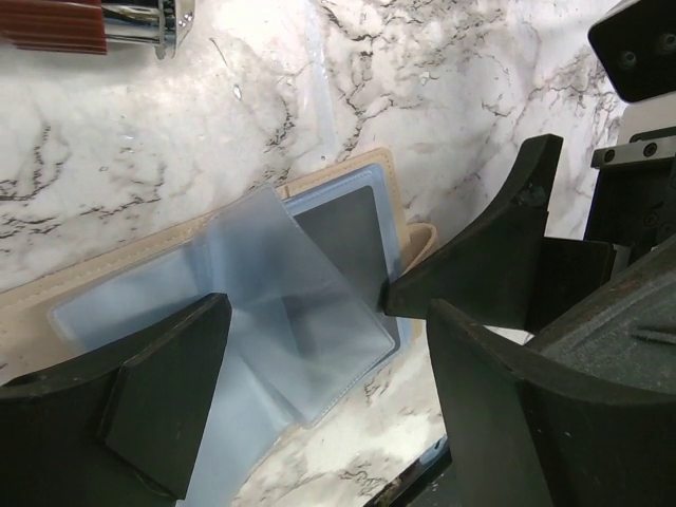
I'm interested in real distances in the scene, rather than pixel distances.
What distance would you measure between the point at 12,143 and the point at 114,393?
0.263 ft

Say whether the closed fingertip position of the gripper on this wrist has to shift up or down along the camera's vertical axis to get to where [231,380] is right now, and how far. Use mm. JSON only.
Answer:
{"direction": "down", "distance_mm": 27}

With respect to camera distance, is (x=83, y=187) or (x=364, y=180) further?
(x=364, y=180)

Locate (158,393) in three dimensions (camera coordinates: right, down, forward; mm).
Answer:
(-43, 32, 96)

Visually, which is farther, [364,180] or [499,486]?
[364,180]

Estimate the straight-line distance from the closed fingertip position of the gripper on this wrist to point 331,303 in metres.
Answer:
0.019

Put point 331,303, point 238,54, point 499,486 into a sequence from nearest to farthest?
point 499,486 → point 238,54 → point 331,303

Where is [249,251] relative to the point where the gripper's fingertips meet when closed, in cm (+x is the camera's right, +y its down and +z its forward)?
(-2.6, -2.1, 0.0)

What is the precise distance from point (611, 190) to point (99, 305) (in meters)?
0.216

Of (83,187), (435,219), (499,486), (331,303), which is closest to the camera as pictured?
(499,486)

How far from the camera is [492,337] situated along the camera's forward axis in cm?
10.5

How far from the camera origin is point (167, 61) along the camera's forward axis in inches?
5.12

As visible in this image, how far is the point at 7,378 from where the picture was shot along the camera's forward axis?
4.70 inches

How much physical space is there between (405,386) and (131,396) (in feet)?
0.575

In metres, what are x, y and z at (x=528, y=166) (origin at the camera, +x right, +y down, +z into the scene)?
(0.094, -0.046, 0.206)

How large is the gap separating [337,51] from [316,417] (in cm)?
15.4

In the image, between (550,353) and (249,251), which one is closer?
(550,353)

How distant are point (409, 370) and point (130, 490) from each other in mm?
170

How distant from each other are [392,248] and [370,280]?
0.020m

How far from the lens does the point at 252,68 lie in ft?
0.485

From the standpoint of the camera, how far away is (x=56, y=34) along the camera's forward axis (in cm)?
9.2

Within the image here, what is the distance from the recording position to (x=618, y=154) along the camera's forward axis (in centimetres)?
18.3

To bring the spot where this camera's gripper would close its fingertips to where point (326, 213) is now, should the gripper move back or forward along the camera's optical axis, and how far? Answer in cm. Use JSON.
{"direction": "forward", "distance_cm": 2.6}

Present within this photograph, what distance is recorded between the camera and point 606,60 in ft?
0.612

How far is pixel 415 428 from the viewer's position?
0.248 m

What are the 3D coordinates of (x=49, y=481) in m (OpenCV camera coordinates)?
(-0.046, 0.035, 0.064)

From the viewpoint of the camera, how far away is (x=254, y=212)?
14.8 centimetres
